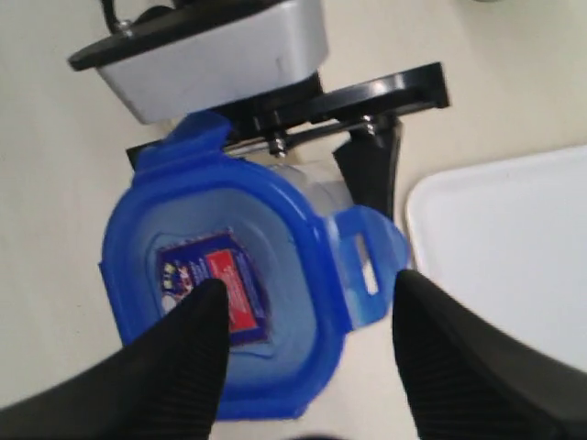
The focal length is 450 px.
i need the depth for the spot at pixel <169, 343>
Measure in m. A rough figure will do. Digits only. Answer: 0.08
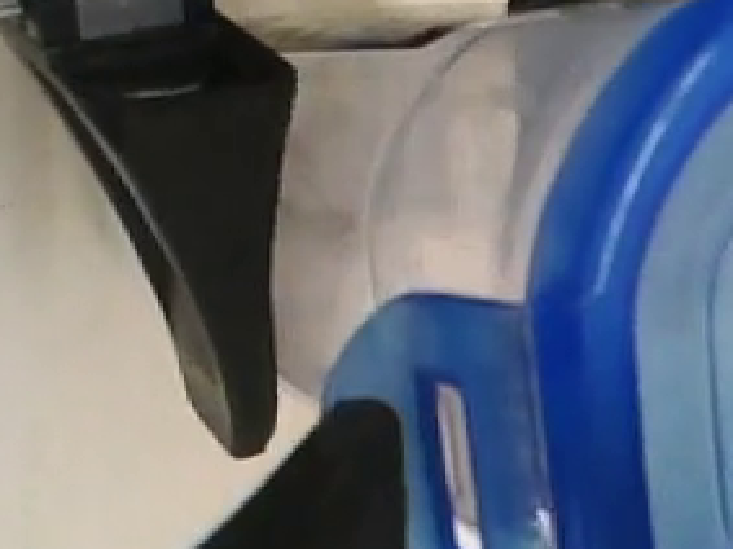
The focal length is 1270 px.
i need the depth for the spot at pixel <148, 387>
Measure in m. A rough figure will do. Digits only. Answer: 0.29
